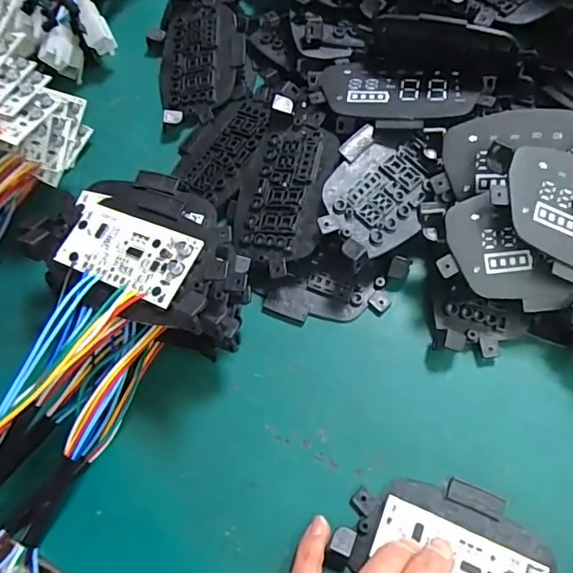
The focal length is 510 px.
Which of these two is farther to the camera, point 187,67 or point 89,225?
point 187,67

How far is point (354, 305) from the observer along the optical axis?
0.313 meters

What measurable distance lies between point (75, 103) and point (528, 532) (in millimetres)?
389

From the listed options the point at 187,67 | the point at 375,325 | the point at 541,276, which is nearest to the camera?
the point at 541,276

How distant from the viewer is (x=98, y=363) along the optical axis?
0.280 m

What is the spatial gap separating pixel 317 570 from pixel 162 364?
139 millimetres

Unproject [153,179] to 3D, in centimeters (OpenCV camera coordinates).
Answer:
(-7.9, -6.4, 30.3)

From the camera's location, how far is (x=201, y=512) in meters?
0.282

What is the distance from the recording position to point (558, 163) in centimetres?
26.9

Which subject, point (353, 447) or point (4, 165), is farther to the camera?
point (4, 165)

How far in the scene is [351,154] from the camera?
30.7cm

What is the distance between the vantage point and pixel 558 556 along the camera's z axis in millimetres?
253

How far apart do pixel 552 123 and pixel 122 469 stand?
31.6 cm

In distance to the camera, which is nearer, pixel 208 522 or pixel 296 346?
pixel 208 522

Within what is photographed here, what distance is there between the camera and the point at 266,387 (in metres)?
0.301

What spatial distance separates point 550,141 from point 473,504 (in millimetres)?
206

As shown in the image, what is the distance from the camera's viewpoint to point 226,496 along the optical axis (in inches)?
11.11

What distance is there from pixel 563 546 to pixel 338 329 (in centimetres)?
16.0

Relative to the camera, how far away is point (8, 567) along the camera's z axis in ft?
0.890

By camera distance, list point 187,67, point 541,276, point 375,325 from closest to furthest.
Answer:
point 541,276
point 375,325
point 187,67

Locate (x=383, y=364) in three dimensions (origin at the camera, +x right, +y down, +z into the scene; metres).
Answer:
(0.058, 0.046, 0.300)

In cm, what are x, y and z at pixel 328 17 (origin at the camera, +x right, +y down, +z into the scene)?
(3.1, -19.8, 36.3)

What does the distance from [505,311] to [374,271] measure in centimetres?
8.0
